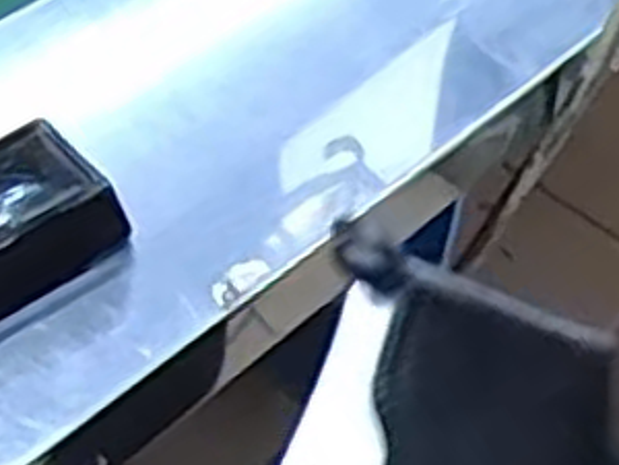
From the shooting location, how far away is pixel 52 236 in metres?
0.561

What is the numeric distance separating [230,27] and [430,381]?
1.385ft

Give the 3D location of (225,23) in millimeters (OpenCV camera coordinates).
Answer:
(-46, -116, 718)

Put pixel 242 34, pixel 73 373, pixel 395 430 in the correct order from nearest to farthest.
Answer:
1. pixel 395 430
2. pixel 73 373
3. pixel 242 34

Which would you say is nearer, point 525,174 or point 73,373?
point 73,373

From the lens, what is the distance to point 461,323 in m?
0.337

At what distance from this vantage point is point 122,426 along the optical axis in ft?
1.841

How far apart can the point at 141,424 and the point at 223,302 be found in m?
0.067

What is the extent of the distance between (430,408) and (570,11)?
0.454m

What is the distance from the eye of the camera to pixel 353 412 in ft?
1.113

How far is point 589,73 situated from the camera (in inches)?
28.56

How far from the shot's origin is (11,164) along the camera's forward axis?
576 mm

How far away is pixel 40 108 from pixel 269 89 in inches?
4.86

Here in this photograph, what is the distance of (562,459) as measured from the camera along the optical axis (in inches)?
13.20

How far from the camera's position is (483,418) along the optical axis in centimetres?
33.4

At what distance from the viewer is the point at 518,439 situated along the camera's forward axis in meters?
0.335

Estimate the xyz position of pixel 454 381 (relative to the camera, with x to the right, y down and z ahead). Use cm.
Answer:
(3.6, 3.7, 33.3)

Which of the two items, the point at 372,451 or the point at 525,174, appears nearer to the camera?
the point at 372,451

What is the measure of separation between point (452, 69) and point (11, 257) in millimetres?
279

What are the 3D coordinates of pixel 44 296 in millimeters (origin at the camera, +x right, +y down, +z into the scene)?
(-119, 29, 576)

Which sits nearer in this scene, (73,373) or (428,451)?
(428,451)

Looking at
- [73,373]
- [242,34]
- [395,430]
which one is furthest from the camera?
[242,34]

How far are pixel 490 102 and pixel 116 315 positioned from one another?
0.787ft
